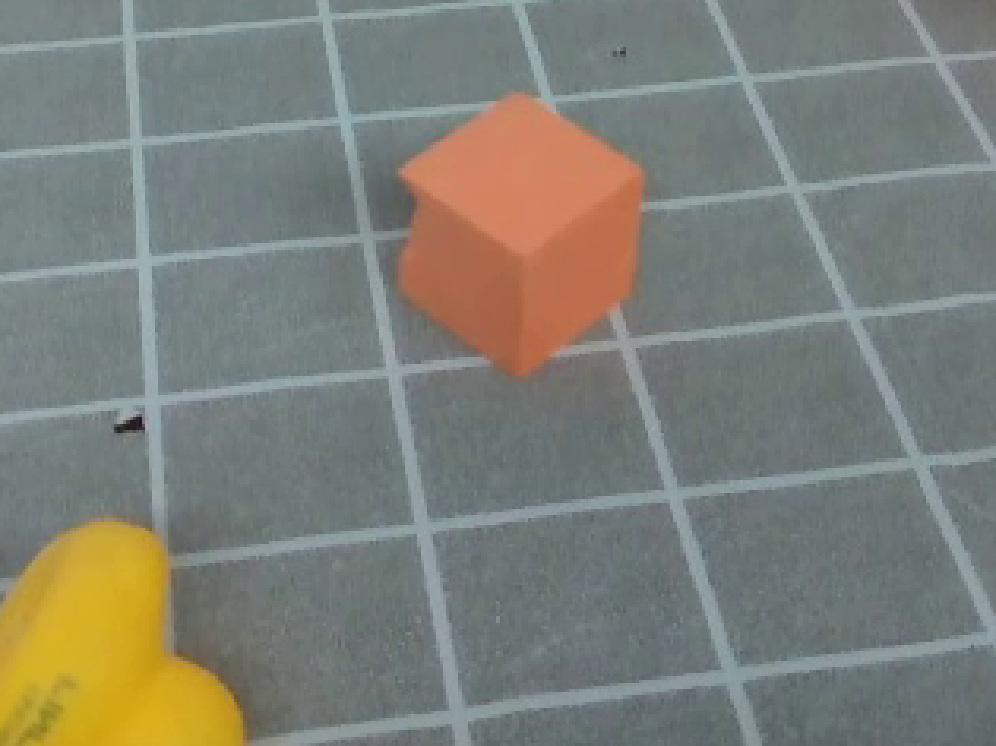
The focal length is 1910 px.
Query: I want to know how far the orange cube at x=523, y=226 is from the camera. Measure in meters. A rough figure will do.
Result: 0.38
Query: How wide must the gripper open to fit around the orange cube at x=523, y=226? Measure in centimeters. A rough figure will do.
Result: 6
